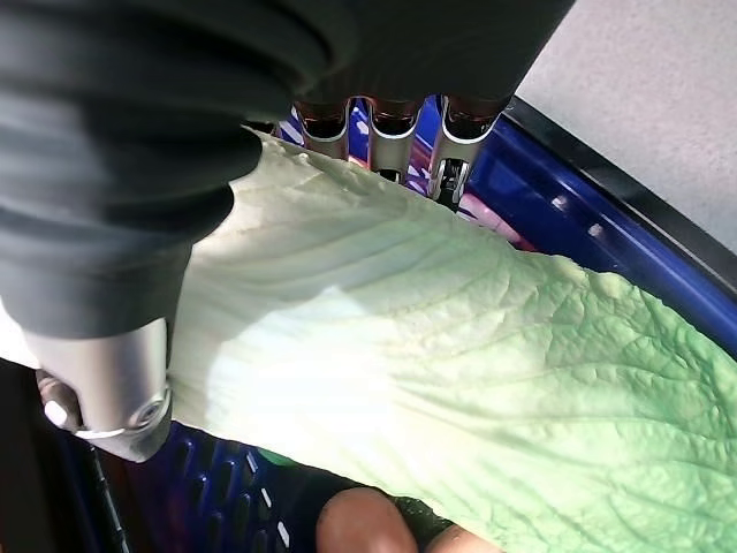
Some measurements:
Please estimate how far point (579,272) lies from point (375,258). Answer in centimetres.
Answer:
about 6.7 cm
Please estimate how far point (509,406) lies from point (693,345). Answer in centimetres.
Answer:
about 6.2 cm
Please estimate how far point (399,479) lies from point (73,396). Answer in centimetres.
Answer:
about 7.9 cm
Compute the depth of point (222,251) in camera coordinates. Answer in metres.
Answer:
about 0.099 m
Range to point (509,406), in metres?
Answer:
about 0.098 m
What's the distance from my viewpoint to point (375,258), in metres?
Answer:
about 0.099 m
